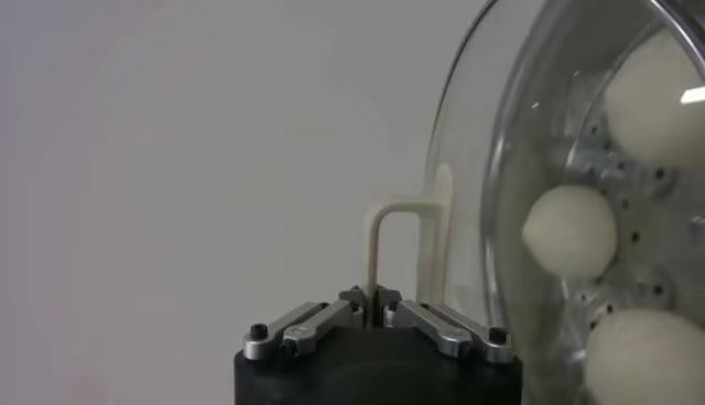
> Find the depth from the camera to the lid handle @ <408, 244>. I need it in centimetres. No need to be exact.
48
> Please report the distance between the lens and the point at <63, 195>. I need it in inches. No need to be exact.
18
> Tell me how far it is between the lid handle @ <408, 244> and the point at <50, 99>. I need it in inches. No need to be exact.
19
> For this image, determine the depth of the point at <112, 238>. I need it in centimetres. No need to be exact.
47
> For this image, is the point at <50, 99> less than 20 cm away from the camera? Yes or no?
no
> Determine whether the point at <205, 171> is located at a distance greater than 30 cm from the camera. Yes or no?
yes
